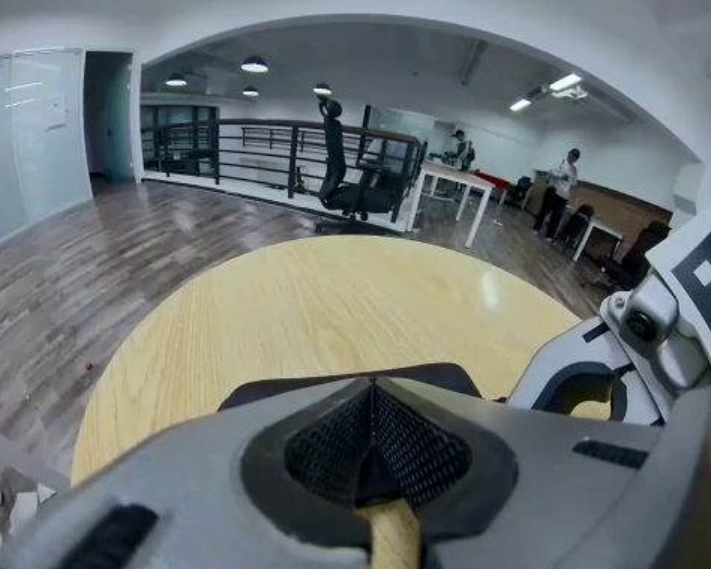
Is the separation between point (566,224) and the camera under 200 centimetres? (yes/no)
no
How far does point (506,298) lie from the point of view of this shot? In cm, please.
30.4
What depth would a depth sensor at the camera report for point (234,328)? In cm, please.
19.7
